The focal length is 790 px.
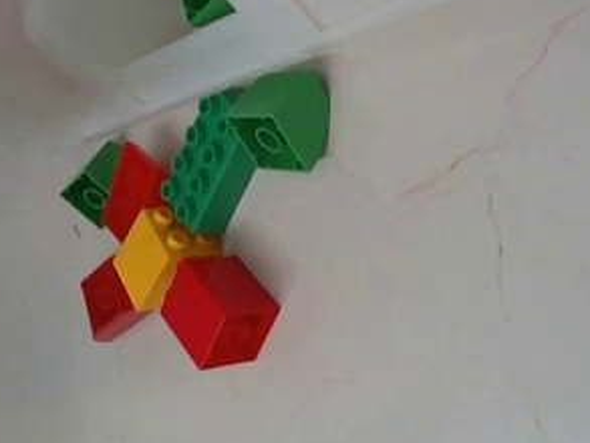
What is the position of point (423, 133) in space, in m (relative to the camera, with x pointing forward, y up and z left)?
(0.293, 0.033, -0.048)

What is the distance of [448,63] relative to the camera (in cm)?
28.3

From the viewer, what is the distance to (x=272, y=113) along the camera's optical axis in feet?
1.008

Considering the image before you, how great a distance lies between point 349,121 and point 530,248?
93mm

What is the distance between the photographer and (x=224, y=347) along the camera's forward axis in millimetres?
344

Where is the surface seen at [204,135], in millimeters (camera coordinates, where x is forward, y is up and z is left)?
(359, 39, 41)

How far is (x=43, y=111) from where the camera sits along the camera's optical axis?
418 millimetres

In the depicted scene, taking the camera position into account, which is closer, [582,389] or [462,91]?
[582,389]

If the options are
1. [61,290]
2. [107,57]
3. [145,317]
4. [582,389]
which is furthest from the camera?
[61,290]

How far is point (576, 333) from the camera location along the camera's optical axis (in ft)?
0.828

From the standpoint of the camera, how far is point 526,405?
0.872 ft

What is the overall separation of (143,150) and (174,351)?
0.108m

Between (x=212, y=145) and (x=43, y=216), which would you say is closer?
(x=212, y=145)

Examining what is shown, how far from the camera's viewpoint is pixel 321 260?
0.334 m

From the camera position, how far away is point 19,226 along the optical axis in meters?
0.548

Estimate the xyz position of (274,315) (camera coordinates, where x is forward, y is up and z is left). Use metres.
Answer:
(0.352, -0.041, 0.009)

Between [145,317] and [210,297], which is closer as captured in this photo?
[210,297]

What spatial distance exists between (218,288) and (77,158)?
0.610ft

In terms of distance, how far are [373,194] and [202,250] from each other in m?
0.100

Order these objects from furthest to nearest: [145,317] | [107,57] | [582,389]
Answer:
1. [145,317]
2. [107,57]
3. [582,389]

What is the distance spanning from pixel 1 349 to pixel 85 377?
0.413 feet

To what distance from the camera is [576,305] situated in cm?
25.2

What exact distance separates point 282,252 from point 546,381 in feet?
0.428
